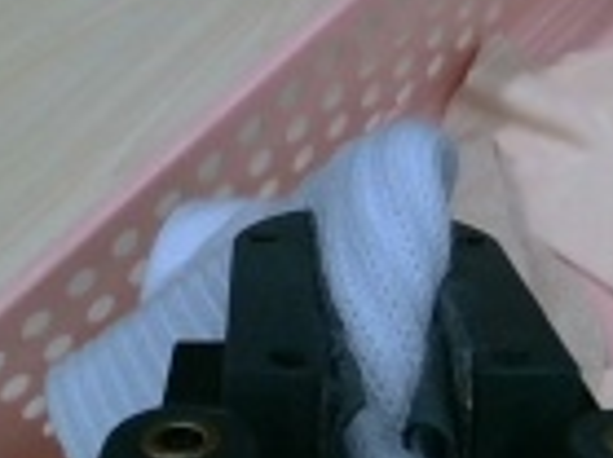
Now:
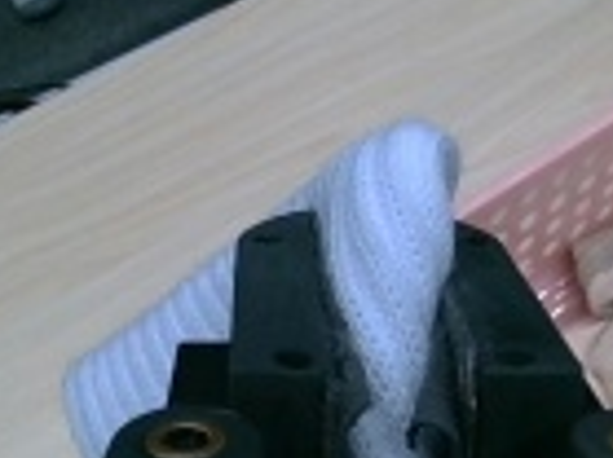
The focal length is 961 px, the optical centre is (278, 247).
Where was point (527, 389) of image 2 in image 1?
on the gripper
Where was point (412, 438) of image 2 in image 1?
moved
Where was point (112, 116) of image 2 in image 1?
out of view
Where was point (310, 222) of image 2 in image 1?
on the gripper
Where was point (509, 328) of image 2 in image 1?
on the gripper
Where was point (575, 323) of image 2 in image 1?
hidden
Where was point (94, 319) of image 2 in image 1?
out of view
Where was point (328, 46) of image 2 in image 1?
out of view
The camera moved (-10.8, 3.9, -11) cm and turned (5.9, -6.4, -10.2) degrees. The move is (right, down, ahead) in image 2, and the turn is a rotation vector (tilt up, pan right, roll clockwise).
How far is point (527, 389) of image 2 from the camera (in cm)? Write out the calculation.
Same point in image 1: it moves with the camera, so can't triangulate
Estimated depth ≈ 7.9 cm
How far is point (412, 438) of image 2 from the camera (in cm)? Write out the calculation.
Same point in image 1: it moved, so can't triangulate
Estimated depth ≈ 8.9 cm
